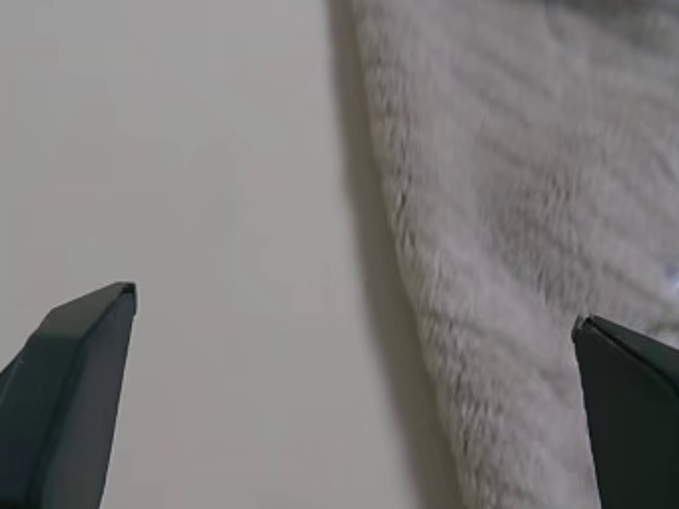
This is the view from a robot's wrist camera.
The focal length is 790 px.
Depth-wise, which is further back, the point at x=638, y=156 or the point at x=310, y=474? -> the point at x=638, y=156
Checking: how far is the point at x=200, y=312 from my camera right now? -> approximately 23.6 cm
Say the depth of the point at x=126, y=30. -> approximately 26.1 cm
